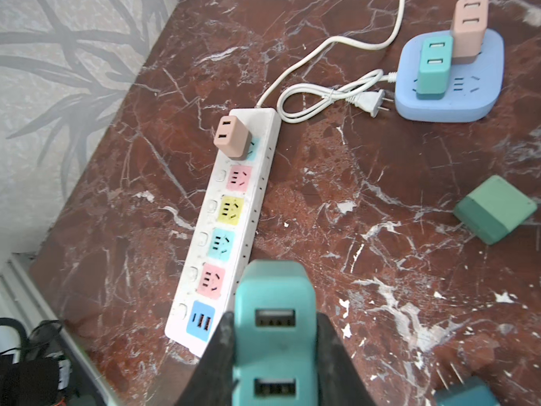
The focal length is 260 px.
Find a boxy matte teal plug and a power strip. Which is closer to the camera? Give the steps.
Boxy matte teal plug: at (274, 372), depth ≈ 7.9 cm
Power strip: at (220, 247), depth ≈ 33.3 cm
Comparison: 7.9 < 33.3
Closer: boxy matte teal plug
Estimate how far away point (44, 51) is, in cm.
53.5
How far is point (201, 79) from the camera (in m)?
0.510
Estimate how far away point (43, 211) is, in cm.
60.5
